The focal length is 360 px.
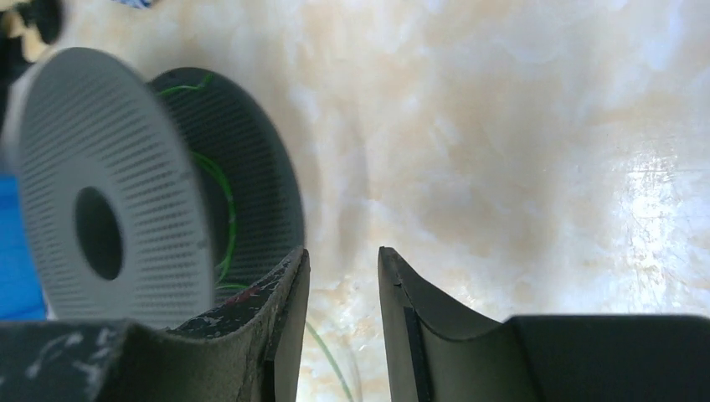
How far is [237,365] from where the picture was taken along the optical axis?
0.05m

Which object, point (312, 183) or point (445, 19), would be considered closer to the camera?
point (445, 19)

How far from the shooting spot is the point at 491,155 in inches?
6.10

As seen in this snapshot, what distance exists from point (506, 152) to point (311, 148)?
10.1cm

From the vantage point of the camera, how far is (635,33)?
0.411 feet

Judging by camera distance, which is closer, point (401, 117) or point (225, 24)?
point (401, 117)

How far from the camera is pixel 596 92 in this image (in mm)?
133

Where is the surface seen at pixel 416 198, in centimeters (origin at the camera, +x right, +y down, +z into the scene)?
(3.0, -0.3, 17.5)

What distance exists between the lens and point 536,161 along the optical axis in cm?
14.7

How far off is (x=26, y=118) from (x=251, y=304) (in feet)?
0.78

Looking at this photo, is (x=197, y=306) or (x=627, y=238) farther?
(x=197, y=306)

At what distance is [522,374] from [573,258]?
132 millimetres

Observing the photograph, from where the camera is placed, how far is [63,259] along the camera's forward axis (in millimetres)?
229

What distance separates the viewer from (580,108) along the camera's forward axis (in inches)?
5.37

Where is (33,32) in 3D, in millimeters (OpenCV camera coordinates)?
(-289, -154, 323)

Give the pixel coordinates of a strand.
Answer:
[334,362]

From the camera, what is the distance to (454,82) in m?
0.16

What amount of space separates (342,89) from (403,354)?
0.14 m
